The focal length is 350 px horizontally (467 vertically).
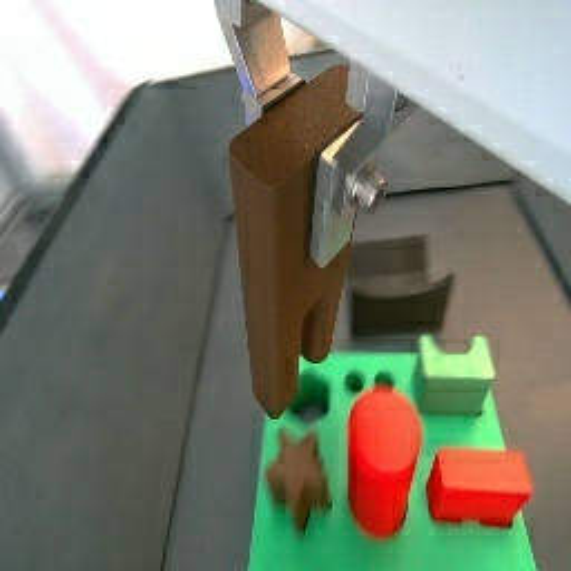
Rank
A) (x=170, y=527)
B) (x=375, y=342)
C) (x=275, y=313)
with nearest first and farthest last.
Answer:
(x=275, y=313) < (x=170, y=527) < (x=375, y=342)

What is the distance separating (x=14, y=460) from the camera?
30.2cm

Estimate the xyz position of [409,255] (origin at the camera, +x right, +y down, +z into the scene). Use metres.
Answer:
(0.189, -0.035, 0.504)

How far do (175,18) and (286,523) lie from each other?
0.714m

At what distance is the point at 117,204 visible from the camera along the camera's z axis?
0.485m

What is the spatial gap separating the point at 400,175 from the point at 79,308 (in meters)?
0.515

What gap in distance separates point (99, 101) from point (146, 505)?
710 millimetres

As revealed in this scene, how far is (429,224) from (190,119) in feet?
1.555

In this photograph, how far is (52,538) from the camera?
0.982ft

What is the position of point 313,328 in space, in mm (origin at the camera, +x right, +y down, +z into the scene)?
(22, 20, 223)

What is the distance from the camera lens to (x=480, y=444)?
32.3cm

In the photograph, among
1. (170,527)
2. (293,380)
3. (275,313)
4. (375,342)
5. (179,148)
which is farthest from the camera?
(179,148)

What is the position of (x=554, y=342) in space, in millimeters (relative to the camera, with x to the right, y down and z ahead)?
(334, 50, 419)

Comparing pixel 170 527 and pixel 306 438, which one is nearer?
pixel 306 438

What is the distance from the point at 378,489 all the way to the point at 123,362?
0.990 ft

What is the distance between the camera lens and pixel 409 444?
23.3 cm

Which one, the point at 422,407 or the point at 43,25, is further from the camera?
the point at 43,25

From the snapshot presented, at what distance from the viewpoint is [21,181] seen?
0.924m

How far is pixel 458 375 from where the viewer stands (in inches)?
12.13

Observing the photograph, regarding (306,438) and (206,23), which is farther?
(206,23)

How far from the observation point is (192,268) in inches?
21.28

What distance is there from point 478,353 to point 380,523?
0.478ft

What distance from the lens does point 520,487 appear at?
9.94 inches
